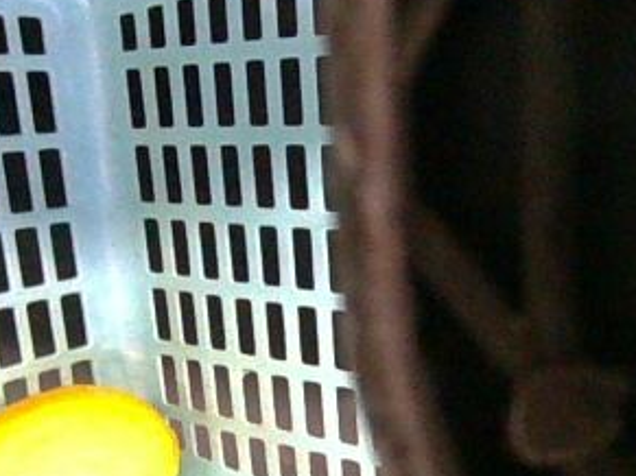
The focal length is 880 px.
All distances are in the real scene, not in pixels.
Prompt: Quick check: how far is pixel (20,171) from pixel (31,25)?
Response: Approximately 5.1 cm

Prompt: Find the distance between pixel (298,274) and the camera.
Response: Approximately 32.3 cm

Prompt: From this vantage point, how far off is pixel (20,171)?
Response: Approximately 33.0 cm

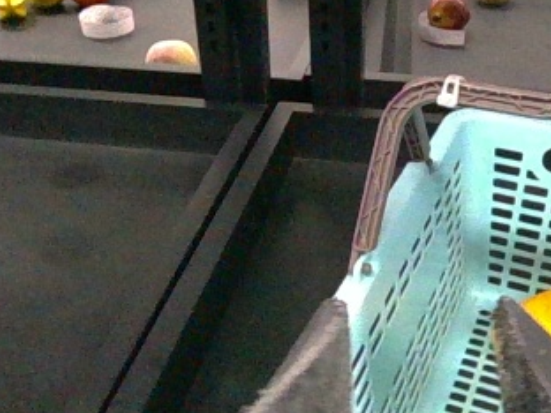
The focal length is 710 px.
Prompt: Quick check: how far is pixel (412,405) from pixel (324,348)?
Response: Approximately 49.3 cm

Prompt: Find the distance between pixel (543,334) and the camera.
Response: Approximately 8.8 cm

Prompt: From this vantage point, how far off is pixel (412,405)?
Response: Approximately 55.7 cm

